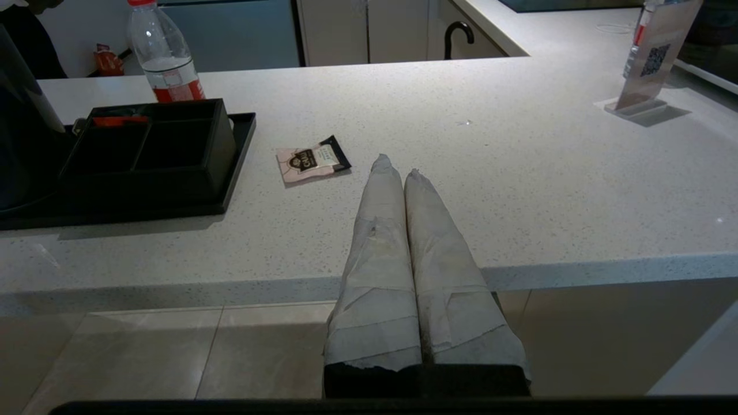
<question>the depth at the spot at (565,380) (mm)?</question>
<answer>858 mm from the camera.</answer>
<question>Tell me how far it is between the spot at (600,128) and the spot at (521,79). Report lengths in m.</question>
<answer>My estimate is 0.210 m.</answer>
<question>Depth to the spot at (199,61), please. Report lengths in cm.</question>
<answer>The camera is 202.7 cm from the spot at (199,61).</answer>
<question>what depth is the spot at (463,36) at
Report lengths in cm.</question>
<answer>Estimated at 116.0 cm.</answer>
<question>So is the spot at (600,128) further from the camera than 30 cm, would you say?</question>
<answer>yes</answer>
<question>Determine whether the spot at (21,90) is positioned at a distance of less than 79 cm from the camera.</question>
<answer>yes</answer>
